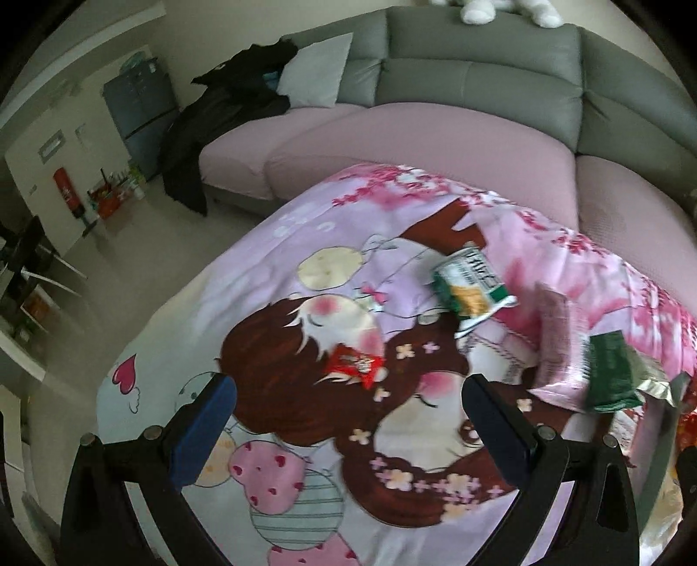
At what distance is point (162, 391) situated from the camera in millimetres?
209

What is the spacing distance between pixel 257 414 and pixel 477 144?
0.61 meters

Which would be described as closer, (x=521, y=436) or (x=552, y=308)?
(x=521, y=436)

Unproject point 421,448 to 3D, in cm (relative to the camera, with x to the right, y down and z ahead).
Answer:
(5.2, 10.5, 16.2)

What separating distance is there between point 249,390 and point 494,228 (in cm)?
30.5

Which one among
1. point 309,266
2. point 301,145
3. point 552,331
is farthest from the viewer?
point 301,145

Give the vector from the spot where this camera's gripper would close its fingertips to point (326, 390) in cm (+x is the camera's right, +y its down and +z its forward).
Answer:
(-1.6, 3.6, 6.9)

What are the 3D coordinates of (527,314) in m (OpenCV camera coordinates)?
(0.164, 0.013, 0.204)

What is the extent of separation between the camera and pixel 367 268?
0.26 m

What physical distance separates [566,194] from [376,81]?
0.89 metres

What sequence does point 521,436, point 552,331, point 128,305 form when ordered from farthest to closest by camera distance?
point 128,305, point 552,331, point 521,436

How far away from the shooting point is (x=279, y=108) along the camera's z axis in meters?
0.86

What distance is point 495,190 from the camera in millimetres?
347

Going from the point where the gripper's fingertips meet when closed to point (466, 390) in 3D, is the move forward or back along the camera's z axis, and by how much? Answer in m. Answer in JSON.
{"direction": "back", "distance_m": 0.030}

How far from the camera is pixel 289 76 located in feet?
2.93

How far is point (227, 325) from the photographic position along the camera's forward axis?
0.25 metres

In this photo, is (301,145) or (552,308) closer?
(552,308)

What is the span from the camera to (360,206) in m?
0.33

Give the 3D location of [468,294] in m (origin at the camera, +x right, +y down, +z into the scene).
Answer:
(0.097, -0.004, 0.200)

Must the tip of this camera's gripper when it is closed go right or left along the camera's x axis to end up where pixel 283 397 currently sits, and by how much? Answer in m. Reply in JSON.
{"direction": "left", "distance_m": 0.050}

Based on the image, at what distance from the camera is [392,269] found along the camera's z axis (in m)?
0.25

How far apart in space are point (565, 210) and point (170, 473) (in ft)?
1.75

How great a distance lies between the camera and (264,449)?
6.86 inches

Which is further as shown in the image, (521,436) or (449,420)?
(449,420)

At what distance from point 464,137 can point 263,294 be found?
1.783ft

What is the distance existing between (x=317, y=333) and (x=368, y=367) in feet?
0.18

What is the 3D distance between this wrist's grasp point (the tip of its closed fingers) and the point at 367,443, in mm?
80
